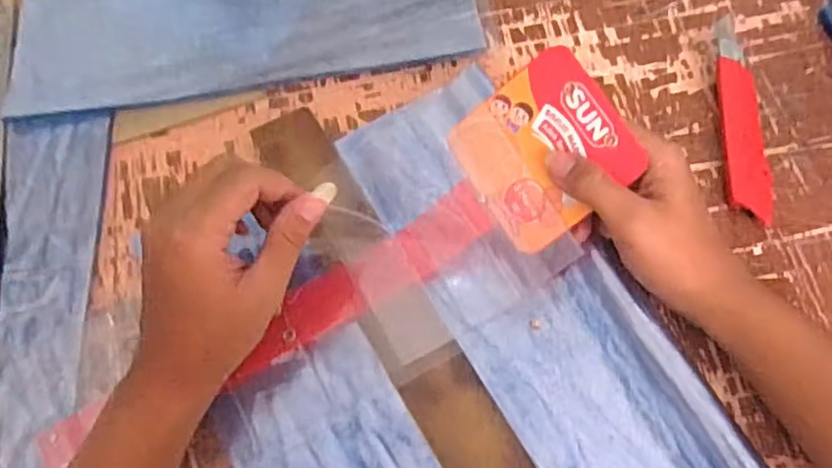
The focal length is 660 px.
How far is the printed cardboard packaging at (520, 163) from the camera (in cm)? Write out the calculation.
Edges: (480, 198), (610, 101)
True size ≈ 10.3 cm
Apparent size = sqrt((610 - 480)^2 + (198 - 101)^2) = 162 px
Distance = focal length * true size / apparent size = 660 * 10.3 / 162 = 42.0 cm
